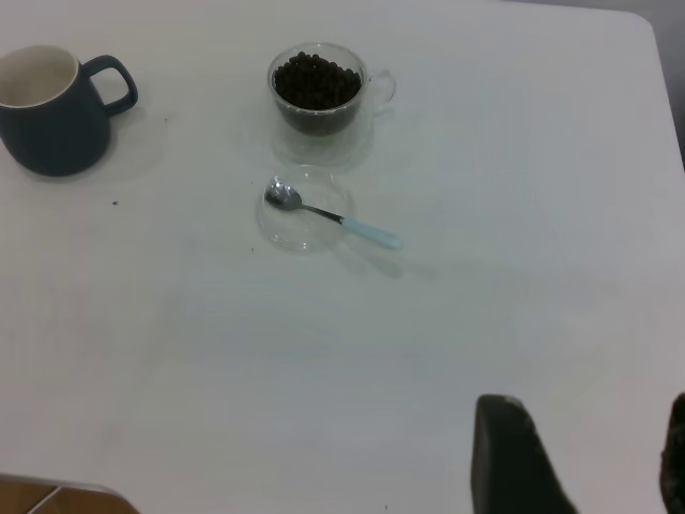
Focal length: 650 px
I'm trying to figure out if the spot at pixel (253, 23) or the spoon @ (331, 213) is closer to the camera. Which? Return JSON.
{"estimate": "spoon @ (331, 213)"}
I'm trying to figure out if the spot at pixel (450, 474) or the spot at pixel (517, 424) is closer to the camera. Which? Return JSON.
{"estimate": "spot at pixel (517, 424)"}
I'm trying to figure out if the spot at pixel (520, 80) or the spot at pixel (42, 269) is closer to the camera. Which? Return JSON.
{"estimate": "spot at pixel (42, 269)"}
I'm trying to figure out if the spot at pixel (635, 397) or the spot at pixel (294, 60) is closer to the camera. Which? Return JSON.
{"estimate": "spot at pixel (635, 397)"}
